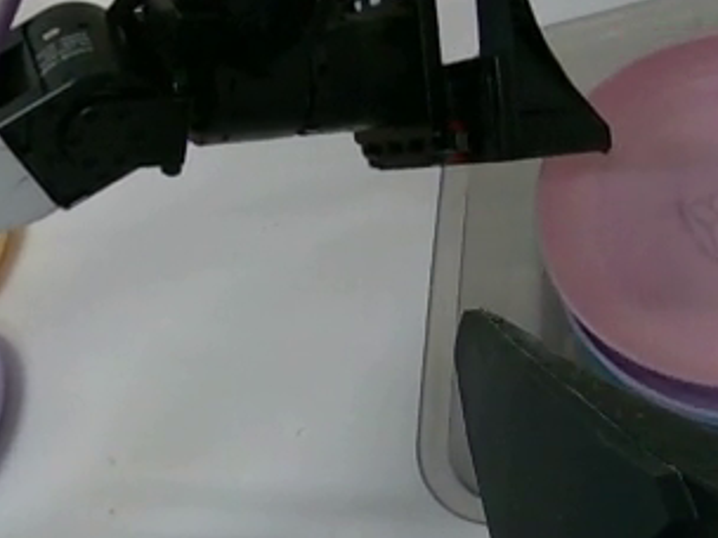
What's the distance to the spot at [688, 454] from the camera position, in cm? Answer in JSON. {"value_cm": 9.4}
Please report the distance between the lens and the spot at [62, 310]. Measure in cm. Answer in JSON. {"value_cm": 80.8}
Which sits in front relative to the camera, the spot at [520, 404] or the spot at [379, 293]? Answer in JSON. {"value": "spot at [520, 404]"}
